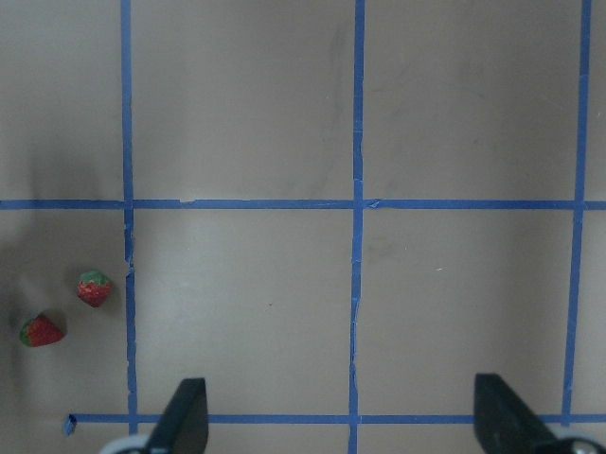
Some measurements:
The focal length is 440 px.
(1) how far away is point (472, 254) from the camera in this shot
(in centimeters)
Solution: Depth: 47 cm.
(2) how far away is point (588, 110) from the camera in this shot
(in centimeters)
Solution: Depth: 46 cm.
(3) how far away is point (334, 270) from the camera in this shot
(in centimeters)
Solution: Depth: 47 cm.
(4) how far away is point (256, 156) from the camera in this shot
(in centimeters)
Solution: Depth: 46 cm.
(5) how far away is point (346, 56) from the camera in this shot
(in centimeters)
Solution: Depth: 45 cm.
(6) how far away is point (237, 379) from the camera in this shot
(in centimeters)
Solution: Depth: 48 cm.
